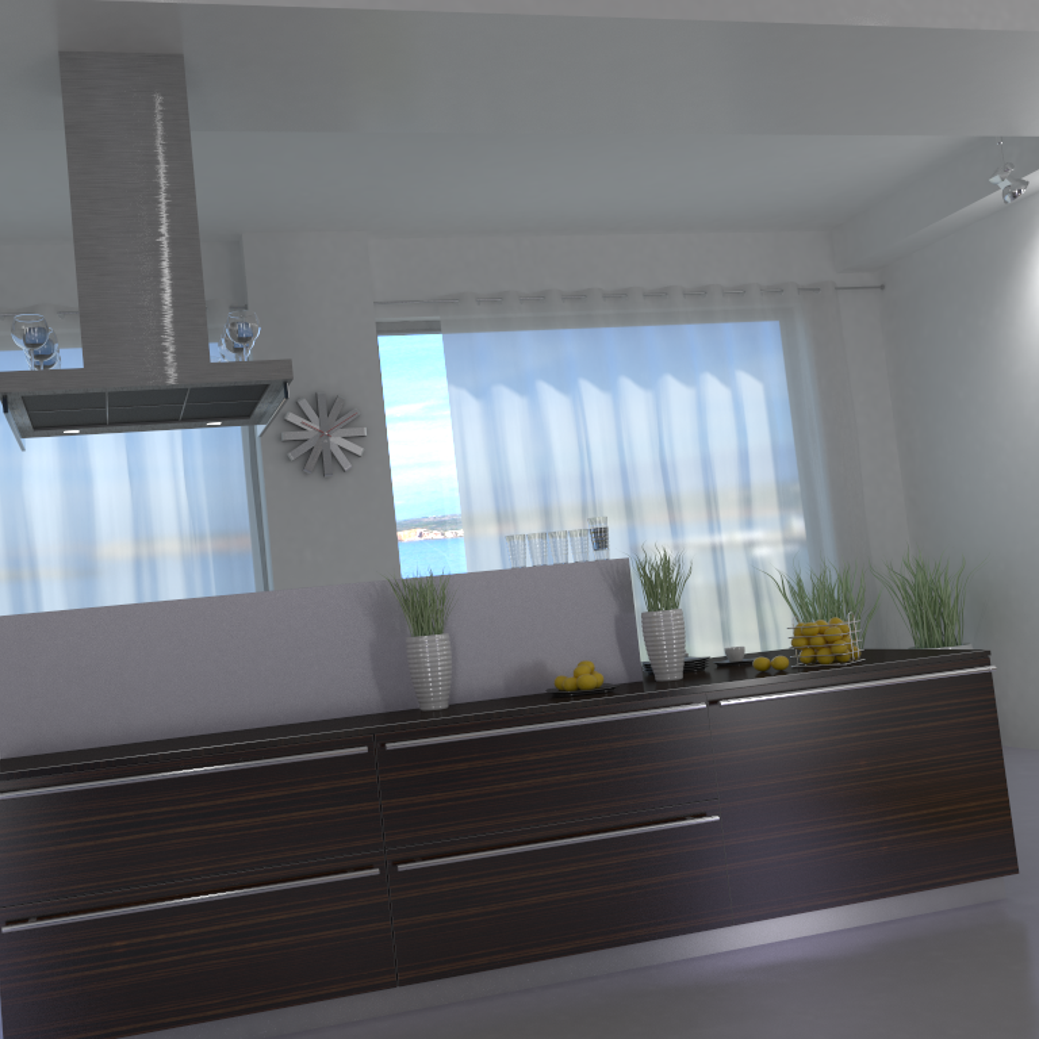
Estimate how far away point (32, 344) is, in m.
4.062
